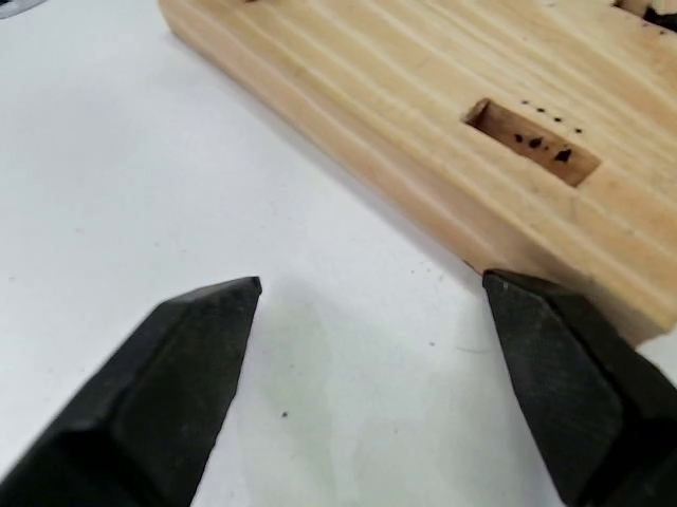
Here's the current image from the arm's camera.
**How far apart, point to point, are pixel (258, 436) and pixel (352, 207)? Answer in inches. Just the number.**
3.3

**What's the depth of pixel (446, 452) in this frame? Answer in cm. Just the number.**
8.7

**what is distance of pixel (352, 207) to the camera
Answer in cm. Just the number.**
12.5

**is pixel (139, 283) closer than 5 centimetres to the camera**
No.

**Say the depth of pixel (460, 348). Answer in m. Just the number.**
0.100

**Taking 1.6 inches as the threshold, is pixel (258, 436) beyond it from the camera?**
Yes.

